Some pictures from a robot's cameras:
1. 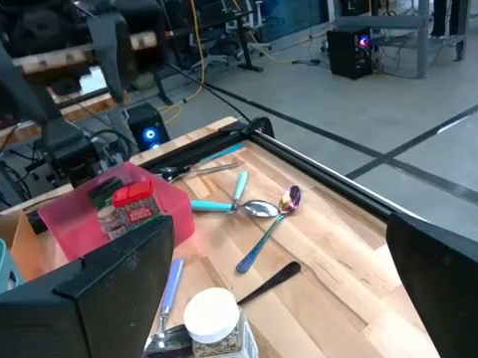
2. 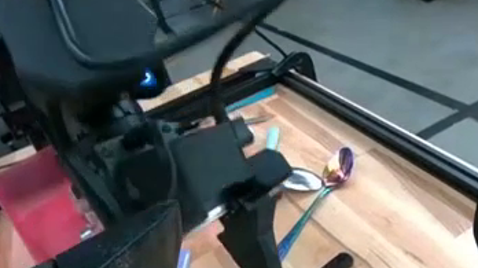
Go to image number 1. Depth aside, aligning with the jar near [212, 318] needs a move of 47 millimetres to the left and 142 millimetres down.
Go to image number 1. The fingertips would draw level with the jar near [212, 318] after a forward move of 107 millimetres.
